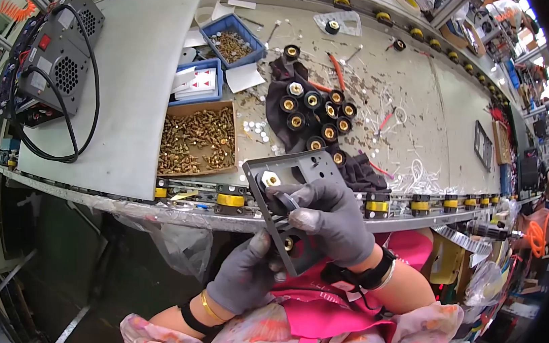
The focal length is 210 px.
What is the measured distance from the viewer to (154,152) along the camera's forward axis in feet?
1.013

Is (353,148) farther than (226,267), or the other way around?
(353,148)

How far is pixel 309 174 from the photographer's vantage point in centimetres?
32.6

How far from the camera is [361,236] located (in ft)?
0.707

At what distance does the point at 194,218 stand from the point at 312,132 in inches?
10.62

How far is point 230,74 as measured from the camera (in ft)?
1.301

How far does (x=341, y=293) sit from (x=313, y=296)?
0.079 meters

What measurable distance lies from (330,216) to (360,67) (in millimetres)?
438

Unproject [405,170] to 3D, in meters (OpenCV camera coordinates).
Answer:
(0.333, 0.001, 0.447)

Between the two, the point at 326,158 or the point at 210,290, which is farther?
the point at 326,158

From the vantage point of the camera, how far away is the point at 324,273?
0.908ft

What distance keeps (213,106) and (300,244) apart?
29.7 centimetres

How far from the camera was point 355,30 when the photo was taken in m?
0.451

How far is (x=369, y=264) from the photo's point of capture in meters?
0.218

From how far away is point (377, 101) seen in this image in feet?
1.494

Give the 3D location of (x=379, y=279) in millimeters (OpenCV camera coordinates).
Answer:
(139, 141, 219)

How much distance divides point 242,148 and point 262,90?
0.450 ft

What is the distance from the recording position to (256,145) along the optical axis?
16.22 inches

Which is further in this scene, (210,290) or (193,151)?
(193,151)

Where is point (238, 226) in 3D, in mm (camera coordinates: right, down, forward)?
(-56, 87, 311)

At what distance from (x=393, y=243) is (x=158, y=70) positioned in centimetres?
61.6
